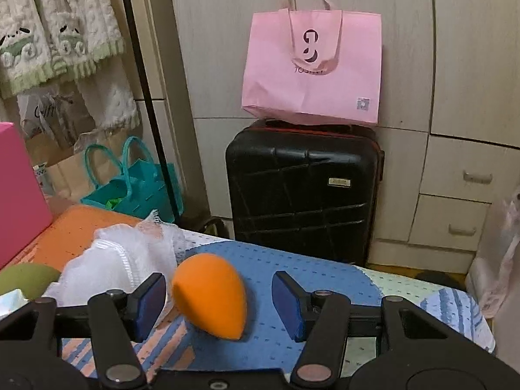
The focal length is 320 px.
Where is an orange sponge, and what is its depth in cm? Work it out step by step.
Location: (212, 294)
Edges: (171, 279), (248, 308)
Size in pixels = sqrt((248 - 171)^2 + (308 - 279)^2) = 82 px
True size ≈ 4.5 cm
Distance from the camera = focal length * true size / size in pixels = 320 * 4.5 / 82 = 17.6 cm
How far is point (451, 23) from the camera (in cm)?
52.5
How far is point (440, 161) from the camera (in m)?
0.732
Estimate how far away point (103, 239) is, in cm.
18.8
